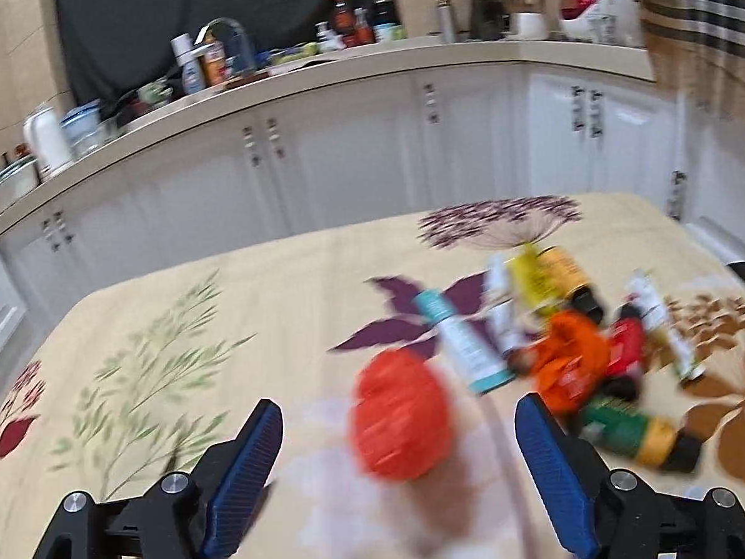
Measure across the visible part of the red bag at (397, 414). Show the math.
True size ≈ 3.8 cm
Edge pixels: (351, 421), (447, 407)
Size in pixels = √((447 - 351)² + (421 - 407)²) = 97 px
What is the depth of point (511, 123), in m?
1.074
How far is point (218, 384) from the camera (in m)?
0.250
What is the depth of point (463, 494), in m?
0.169
